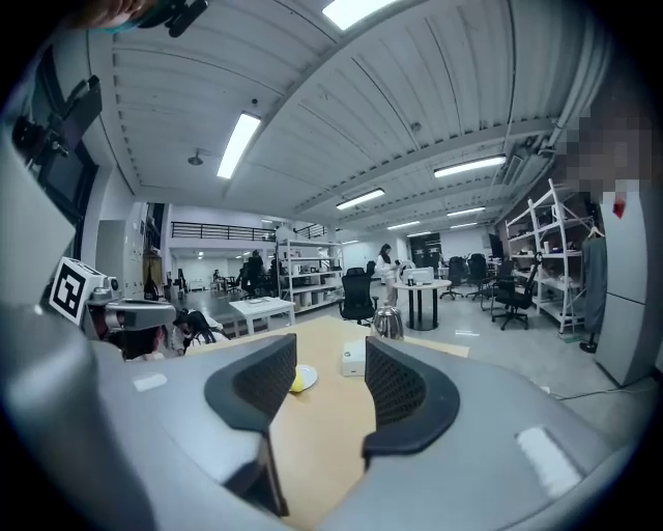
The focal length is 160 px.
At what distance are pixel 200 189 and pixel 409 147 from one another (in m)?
3.815

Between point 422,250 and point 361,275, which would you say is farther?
point 422,250

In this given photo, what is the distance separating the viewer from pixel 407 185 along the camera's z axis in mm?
3110

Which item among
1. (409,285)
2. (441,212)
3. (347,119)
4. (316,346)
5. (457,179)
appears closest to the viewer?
(316,346)

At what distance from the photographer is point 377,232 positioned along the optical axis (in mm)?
5031

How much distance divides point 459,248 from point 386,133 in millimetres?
4346

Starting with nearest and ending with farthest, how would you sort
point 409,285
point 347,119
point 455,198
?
point 347,119 < point 409,285 < point 455,198

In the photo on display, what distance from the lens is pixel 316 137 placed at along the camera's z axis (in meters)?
1.759

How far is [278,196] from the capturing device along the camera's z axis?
10.914ft

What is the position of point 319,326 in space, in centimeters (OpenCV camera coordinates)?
(-8.6, 47.1, 101.7)

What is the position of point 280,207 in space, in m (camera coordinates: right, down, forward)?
(-1.355, -1.297, 3.870)

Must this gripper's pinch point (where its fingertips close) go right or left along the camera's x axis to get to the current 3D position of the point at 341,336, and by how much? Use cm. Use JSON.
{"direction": "right", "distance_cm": 5.9}

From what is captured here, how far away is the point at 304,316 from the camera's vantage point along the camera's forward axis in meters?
3.506

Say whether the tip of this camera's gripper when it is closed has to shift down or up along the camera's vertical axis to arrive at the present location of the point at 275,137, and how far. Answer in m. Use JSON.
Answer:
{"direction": "up", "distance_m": 1.602}

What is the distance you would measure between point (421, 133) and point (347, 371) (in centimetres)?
265.7

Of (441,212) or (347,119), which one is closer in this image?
(347,119)

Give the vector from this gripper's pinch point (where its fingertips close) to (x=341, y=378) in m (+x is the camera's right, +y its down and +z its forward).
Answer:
(0.040, 0.374, 0.366)

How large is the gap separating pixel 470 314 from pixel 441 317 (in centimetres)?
59.5

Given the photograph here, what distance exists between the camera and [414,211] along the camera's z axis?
448.2cm

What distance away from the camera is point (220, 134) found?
1.361m

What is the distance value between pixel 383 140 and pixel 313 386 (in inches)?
103.53

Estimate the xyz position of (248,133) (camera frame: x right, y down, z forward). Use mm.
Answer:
(-809, -1197, 1160)

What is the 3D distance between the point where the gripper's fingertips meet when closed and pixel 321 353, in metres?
0.682

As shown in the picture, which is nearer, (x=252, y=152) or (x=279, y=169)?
(x=252, y=152)

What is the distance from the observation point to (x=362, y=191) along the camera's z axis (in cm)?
339.5

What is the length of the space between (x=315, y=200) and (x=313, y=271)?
179.2cm

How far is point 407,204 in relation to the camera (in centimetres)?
383.1
